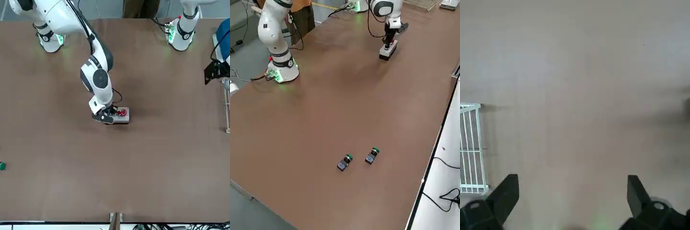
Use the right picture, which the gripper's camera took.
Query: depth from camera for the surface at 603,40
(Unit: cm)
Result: 55.2
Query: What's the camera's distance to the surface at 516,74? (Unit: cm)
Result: 58.9
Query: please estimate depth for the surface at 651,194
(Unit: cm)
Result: 64.0
